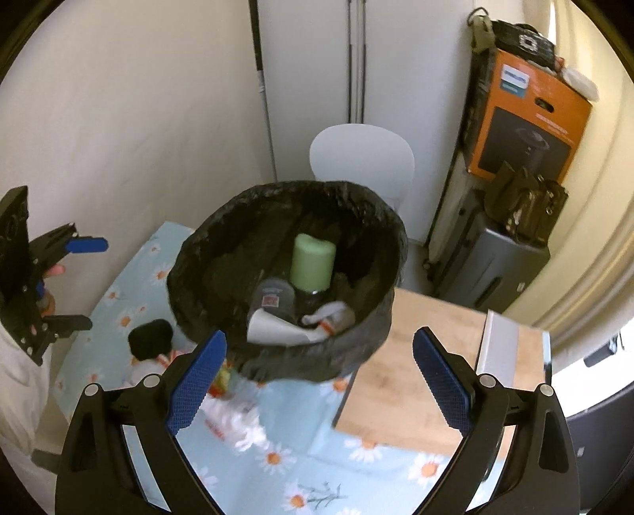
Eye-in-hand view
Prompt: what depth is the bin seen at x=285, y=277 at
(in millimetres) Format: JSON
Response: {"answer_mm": 416}

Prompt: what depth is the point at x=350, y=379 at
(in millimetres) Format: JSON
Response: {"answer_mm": 326}

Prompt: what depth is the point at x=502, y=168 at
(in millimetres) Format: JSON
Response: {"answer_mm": 597}

